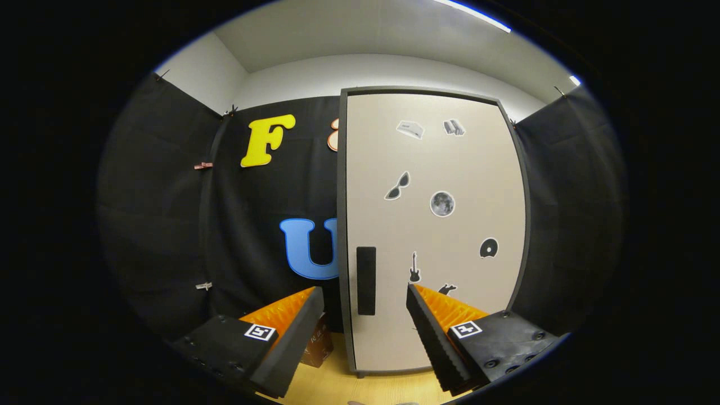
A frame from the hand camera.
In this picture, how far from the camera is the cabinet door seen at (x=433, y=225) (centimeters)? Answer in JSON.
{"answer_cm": 26.9}
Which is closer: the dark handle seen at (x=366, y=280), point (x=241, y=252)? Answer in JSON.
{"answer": "dark handle seen at (x=366, y=280)"}
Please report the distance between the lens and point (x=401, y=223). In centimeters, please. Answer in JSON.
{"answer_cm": 27.4}
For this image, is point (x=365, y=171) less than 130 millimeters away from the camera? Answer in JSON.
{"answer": false}
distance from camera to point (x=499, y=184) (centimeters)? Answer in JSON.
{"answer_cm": 25.9}
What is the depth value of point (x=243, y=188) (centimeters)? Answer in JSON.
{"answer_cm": 71.7}
